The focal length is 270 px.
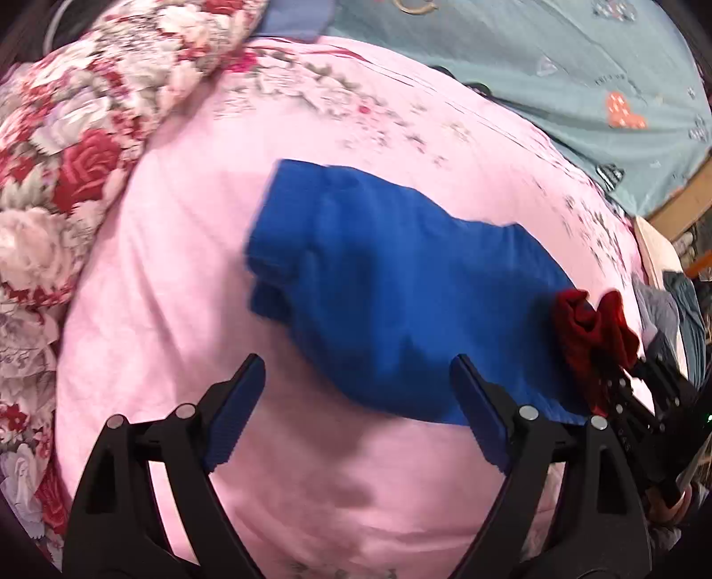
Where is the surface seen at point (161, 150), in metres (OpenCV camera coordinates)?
(-0.189, -0.129, 0.193)

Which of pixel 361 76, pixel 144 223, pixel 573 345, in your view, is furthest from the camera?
pixel 361 76

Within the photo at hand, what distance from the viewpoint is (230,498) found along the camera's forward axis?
11.0 cm

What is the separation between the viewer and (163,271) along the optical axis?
6.17 inches

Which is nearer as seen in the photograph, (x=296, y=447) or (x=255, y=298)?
(x=296, y=447)

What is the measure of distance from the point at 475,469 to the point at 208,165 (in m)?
0.33

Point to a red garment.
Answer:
[587,324]

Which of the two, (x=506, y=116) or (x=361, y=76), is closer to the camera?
(x=361, y=76)

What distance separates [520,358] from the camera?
0.664ft

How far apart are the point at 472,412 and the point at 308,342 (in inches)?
3.32

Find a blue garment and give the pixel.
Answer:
(400, 290)

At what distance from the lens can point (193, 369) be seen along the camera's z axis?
0.14 meters

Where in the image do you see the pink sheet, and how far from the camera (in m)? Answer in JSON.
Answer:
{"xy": [311, 490], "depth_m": 0.129}

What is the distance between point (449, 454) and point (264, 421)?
0.427 ft

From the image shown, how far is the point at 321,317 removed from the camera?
13.3cm

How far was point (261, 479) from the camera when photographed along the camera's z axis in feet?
0.41

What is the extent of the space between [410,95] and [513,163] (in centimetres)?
20.1

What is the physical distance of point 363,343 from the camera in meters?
0.14

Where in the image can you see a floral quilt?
(66, 156)

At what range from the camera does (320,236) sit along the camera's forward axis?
14.2cm

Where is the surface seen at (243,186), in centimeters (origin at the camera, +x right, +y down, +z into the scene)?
(-9.3, -8.0, 20.5)
